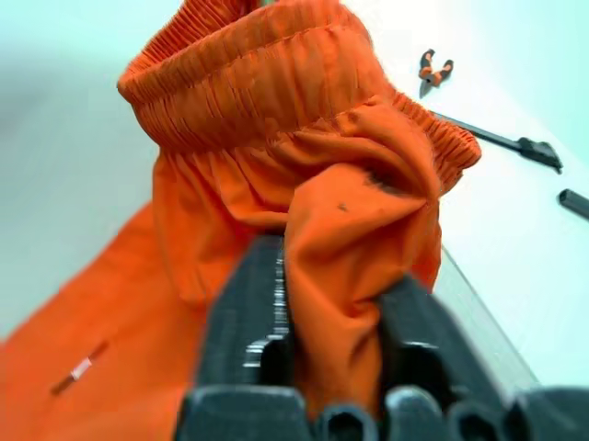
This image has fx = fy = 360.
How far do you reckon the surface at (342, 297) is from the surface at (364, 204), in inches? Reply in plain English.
Best guess: 0.7 in.
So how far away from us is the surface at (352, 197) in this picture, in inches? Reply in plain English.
That's 2.6 in.
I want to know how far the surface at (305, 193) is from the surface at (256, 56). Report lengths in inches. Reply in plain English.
Estimated: 1.5 in.
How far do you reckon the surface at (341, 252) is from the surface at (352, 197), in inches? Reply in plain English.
My estimate is 0.4 in.
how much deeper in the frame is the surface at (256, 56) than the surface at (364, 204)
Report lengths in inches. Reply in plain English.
The gap is 0.8 in.
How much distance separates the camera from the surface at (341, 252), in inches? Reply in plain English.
Around 2.5 in.
